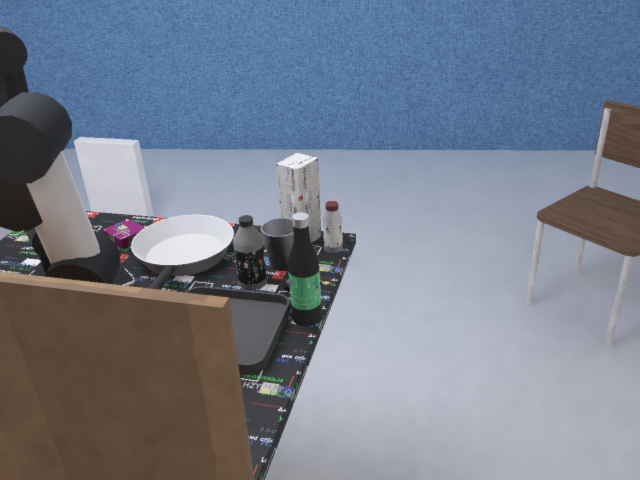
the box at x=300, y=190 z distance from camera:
1.42 m
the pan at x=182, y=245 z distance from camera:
1.52 m
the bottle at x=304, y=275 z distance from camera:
1.17 m
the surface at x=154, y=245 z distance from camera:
1.53 m
